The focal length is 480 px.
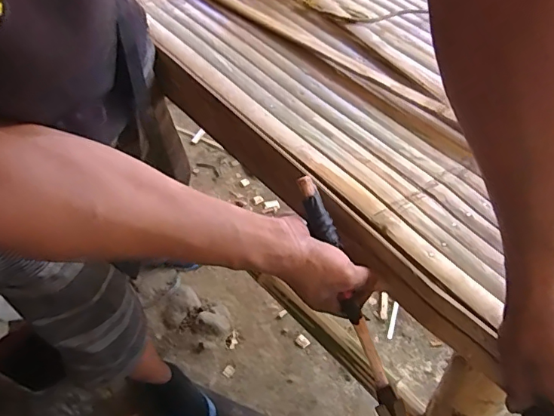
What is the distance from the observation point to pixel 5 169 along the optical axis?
0.294m

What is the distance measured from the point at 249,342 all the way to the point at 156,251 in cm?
91.5

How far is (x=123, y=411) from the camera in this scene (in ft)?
3.522

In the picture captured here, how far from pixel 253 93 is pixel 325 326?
0.472 metres

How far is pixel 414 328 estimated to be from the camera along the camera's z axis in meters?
1.238

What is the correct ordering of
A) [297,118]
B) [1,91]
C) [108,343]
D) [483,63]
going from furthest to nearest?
[108,343] → [297,118] → [1,91] → [483,63]

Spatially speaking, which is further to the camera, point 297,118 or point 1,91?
point 297,118

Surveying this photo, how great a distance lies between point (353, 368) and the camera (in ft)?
2.759

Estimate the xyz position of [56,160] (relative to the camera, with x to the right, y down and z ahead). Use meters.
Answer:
(-0.142, -0.029, 0.318)

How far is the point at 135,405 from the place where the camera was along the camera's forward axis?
107.3 cm

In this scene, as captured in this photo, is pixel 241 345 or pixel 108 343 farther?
pixel 241 345

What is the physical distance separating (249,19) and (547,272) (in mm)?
559

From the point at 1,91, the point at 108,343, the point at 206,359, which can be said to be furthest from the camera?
the point at 206,359

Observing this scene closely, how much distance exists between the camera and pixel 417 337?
1.219m

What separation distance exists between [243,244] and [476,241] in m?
0.230

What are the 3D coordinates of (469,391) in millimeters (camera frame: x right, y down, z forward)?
(235, 224, 563)

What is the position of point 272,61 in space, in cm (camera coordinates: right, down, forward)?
(-0.5, -18.8, 64.8)

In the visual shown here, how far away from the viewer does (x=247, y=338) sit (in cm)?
121.8

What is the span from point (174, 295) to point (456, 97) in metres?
1.076

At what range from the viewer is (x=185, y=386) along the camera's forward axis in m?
1.045

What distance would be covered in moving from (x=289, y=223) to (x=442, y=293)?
0.149 meters

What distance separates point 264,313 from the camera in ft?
4.144

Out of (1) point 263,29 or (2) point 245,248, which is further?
(1) point 263,29
